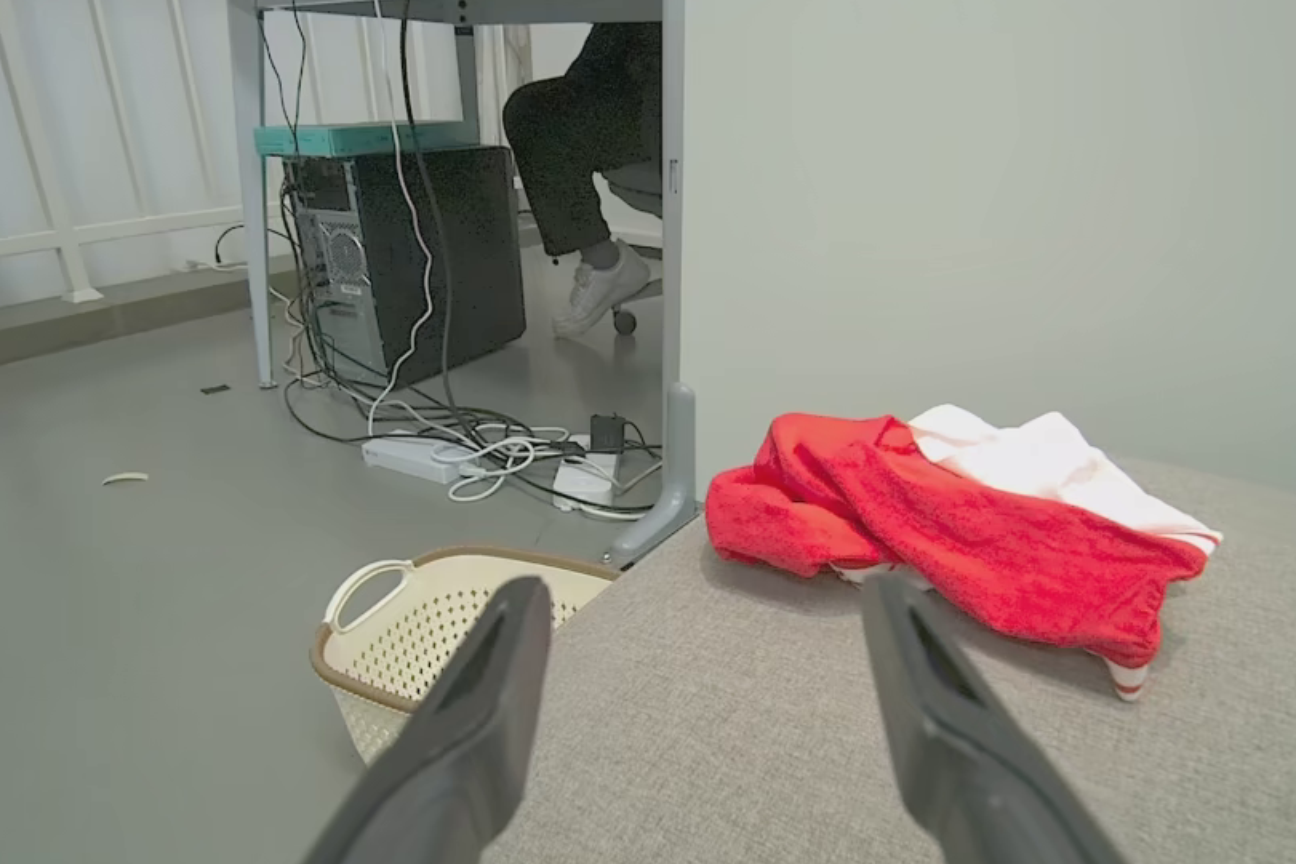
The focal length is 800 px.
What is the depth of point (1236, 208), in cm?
66.7
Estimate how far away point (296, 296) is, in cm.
162.0
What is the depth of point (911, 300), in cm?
83.3
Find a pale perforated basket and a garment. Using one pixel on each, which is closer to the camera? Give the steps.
Pale perforated basket: at (380, 653), depth ≈ 73.0 cm
Garment: at (578, 117), depth ≈ 166.6 cm
Depths: 73.0 < 166.6
Closer to the camera: pale perforated basket
